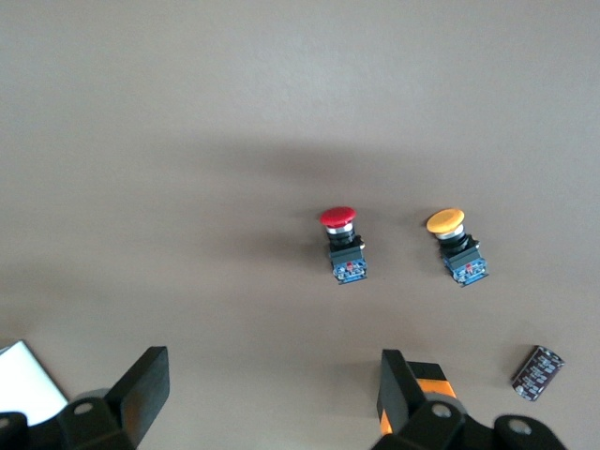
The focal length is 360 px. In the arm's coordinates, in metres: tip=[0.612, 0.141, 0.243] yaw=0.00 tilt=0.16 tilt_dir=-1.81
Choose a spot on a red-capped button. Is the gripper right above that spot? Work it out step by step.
Red-capped button: pixel (336, 217)
Spot straight below the gripper: (298, 220)
Gap right in the image ~ 0.040 m
Gap up in the image ~ 0.009 m
Image right, in the arm's axes = (cos(yaw), sin(yaw)) = (cos(0.00), sin(0.00)) = (1.000, 0.000)
Image up, in the arm's axes = (-sin(yaw), cos(yaw)) = (0.000, 1.000)
Move = gap right * image right + gap up * image up = 0.040 * (1.000, 0.000) + 0.009 * (0.000, 1.000) = (0.040, 0.009) m
Target = tip + move = (0.612, 0.141) + (0.040, 0.009) = (0.652, 0.150) m
Distance to move = sqrt(0.040**2 + 0.009**2) = 0.041 m
Lined up (within 0.02 m)? 0.041 >= 0.02, so no
